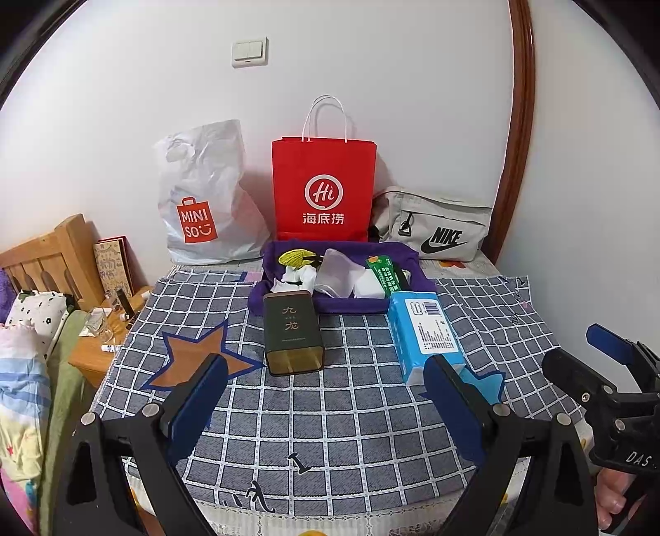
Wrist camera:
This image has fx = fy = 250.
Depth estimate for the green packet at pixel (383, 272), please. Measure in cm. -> 51.8
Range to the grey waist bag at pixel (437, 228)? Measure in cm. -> 58.8
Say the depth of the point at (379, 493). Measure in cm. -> 22.0
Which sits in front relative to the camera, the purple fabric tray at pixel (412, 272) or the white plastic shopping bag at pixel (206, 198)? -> white plastic shopping bag
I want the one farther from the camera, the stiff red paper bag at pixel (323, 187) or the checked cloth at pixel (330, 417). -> stiff red paper bag
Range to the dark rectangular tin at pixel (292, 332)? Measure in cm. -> 34.4
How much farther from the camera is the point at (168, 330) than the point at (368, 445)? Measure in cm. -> 12.0
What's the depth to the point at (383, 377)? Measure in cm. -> 36.2
